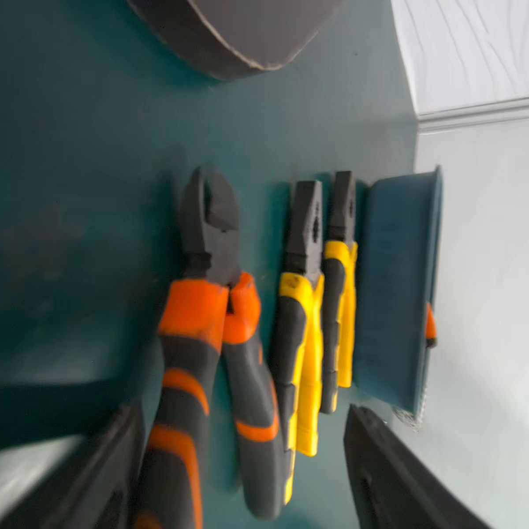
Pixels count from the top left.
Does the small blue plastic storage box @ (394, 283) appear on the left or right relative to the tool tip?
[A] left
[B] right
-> [B] right
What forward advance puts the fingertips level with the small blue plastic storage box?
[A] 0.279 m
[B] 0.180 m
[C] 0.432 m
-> [B] 0.180 m
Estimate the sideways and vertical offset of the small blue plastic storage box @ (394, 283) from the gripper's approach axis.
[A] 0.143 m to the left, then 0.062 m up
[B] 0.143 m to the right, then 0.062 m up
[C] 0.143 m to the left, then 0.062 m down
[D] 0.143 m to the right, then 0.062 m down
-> [D] 0.143 m to the right, then 0.062 m down
